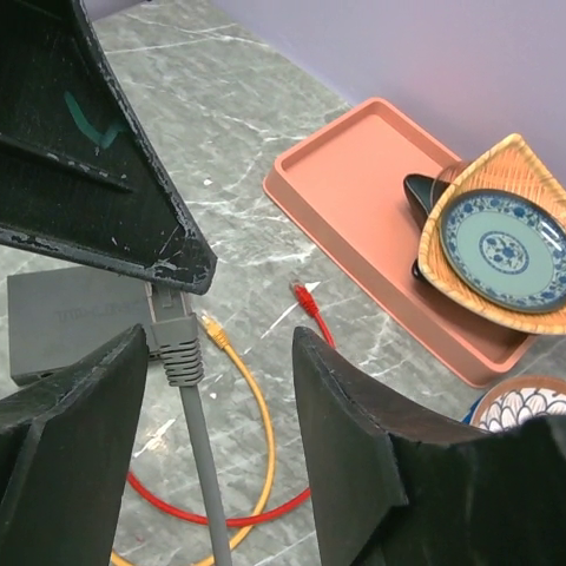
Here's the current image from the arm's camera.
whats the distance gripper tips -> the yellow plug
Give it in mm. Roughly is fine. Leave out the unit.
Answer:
302
